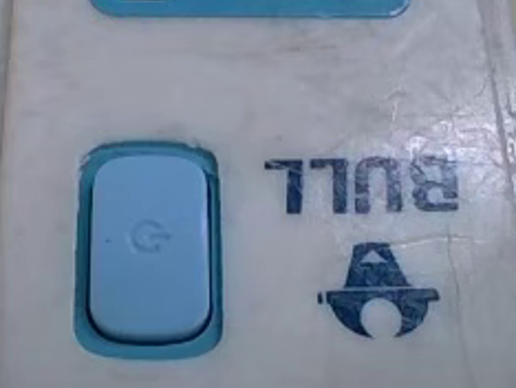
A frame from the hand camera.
The scene depth at the blue switch is 8 centimeters.
Edge to edge, the blue switch spans 1 centimeter.
The true length of the blue switch, not its pixel size, is 2 centimeters.
